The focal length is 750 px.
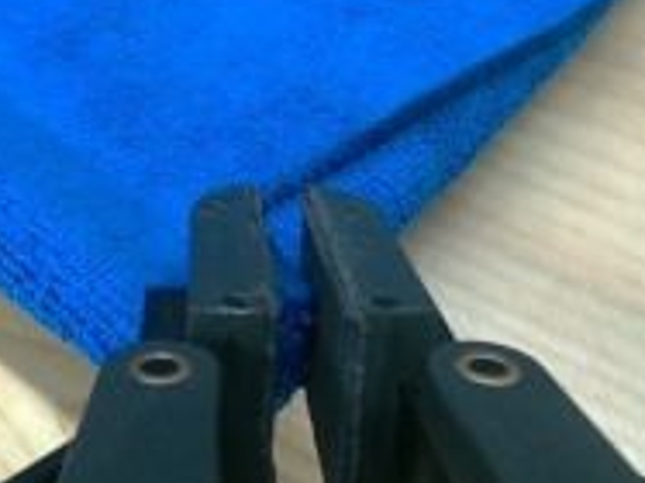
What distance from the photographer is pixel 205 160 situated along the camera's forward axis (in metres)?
0.152

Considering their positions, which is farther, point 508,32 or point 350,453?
point 508,32

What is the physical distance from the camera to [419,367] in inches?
2.98

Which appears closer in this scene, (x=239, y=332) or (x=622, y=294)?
(x=239, y=332)

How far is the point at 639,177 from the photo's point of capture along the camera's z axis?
0.164 m

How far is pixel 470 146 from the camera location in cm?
14.9

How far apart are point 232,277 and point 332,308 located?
0.47 inches

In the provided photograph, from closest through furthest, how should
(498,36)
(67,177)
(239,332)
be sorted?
(239,332), (67,177), (498,36)

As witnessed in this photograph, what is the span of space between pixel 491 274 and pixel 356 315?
82 millimetres

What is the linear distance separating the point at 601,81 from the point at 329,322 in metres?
0.114

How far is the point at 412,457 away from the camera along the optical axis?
7.9 centimetres

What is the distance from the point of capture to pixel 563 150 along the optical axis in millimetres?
167

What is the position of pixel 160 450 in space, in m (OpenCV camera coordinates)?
(-0.013, 0.017, 0.060)

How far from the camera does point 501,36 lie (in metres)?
0.170

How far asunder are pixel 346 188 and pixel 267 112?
1.21 inches

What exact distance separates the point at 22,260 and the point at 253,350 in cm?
5.9

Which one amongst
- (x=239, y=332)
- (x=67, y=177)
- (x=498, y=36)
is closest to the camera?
(x=239, y=332)

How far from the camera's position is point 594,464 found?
62 mm

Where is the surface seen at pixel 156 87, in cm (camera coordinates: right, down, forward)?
(-3.8, -3.5, 16.4)

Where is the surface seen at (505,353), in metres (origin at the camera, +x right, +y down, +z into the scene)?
(0.017, 0.011, 0.077)

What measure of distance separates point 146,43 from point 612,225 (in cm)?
10.8

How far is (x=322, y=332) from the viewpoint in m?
0.093

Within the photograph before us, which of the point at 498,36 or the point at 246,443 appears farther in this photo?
the point at 498,36
